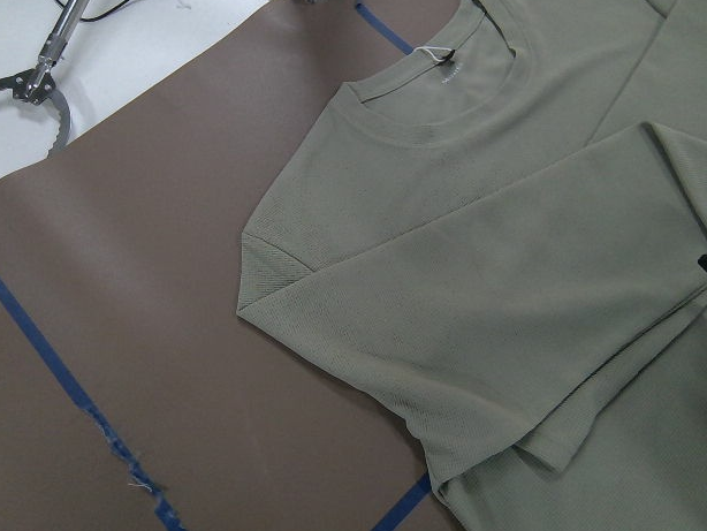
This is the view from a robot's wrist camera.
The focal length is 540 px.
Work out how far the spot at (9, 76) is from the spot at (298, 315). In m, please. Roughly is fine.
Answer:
approximately 0.49 m
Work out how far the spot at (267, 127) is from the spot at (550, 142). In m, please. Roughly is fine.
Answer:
approximately 0.24 m
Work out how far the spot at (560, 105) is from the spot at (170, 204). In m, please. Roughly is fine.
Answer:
approximately 0.35 m
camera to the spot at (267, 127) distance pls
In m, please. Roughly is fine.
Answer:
approximately 0.47 m
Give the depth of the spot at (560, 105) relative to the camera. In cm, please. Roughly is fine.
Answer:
approximately 47 cm
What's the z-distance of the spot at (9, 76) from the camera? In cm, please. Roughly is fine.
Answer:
approximately 62 cm
